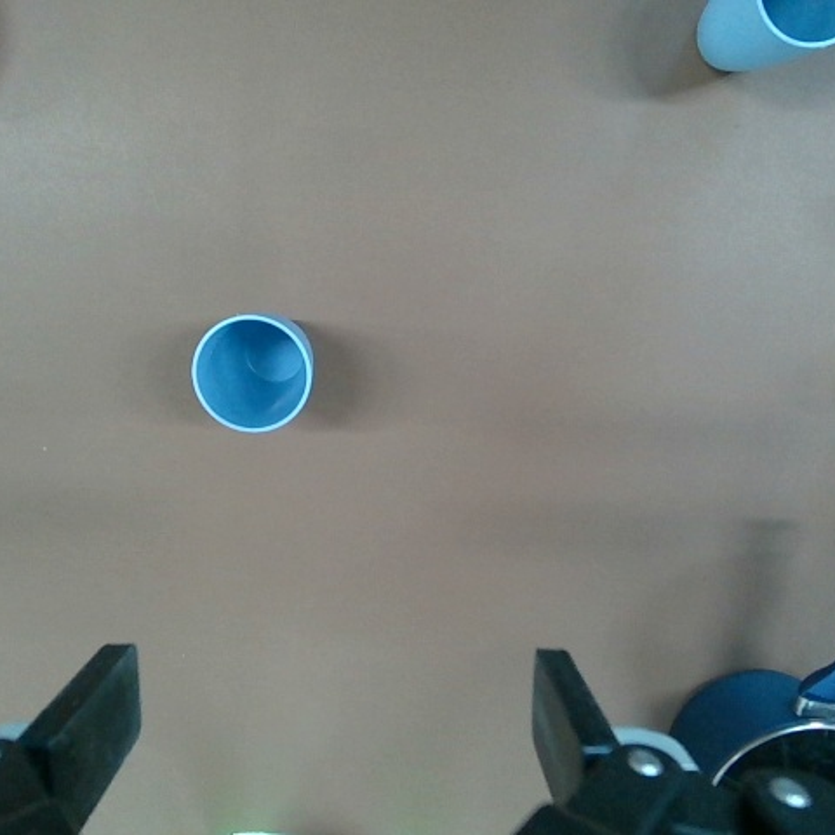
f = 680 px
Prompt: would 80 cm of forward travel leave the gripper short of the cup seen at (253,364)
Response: no

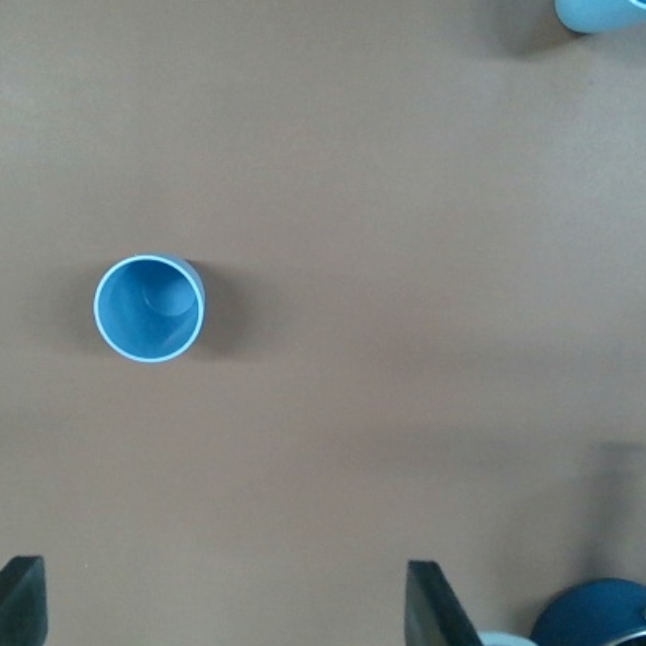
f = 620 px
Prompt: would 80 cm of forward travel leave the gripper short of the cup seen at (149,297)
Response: no

